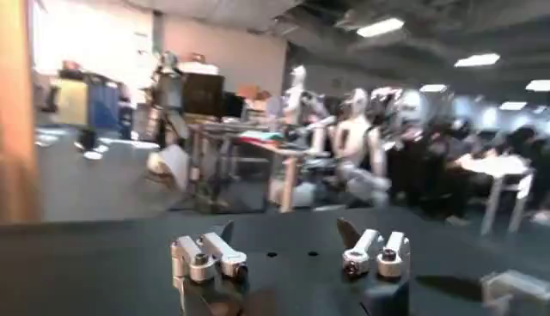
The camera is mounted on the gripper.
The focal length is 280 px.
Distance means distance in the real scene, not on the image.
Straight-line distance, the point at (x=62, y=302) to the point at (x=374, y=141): 1.95 m.
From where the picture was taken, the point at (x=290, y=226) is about 0.61 m away.
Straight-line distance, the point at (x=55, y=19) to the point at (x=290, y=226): 6.40 m.
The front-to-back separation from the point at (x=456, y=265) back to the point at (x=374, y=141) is 1.47 m.
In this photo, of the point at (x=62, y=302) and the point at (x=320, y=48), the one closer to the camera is the point at (x=62, y=302).
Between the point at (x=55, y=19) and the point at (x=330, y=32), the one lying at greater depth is the point at (x=330, y=32).
